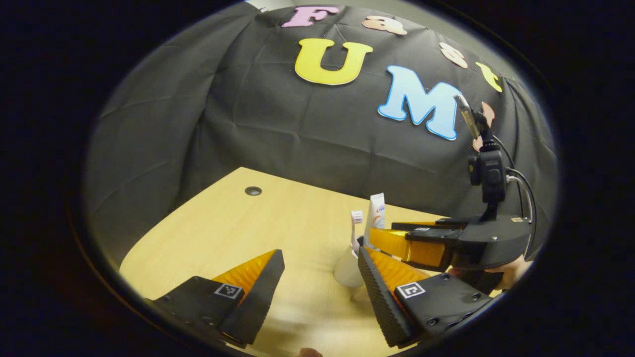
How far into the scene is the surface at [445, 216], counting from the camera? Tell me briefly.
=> I'd estimate 28.4 in.
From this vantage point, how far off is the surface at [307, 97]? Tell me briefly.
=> Roughly 24.1 in from the viewpoint.
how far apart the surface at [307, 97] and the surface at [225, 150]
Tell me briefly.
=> Roughly 21.4 in.
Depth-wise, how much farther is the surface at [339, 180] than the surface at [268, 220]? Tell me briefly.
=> Close to 13.0 in.
